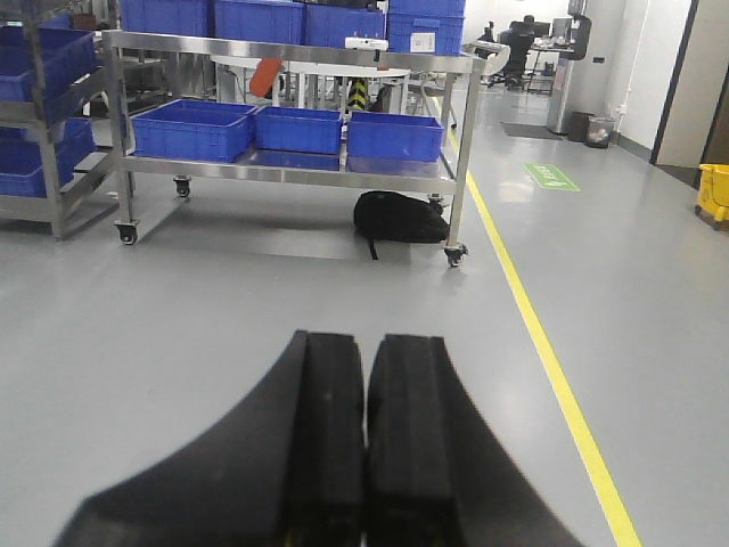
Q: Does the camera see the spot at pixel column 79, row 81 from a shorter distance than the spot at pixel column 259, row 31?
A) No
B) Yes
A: A) No
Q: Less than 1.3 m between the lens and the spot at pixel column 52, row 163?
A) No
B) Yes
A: A) No
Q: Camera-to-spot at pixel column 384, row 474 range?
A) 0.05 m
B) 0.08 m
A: B) 0.08 m
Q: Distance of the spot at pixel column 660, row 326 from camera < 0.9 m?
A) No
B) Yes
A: A) No
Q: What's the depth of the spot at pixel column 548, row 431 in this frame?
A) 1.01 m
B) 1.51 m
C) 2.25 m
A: B) 1.51 m
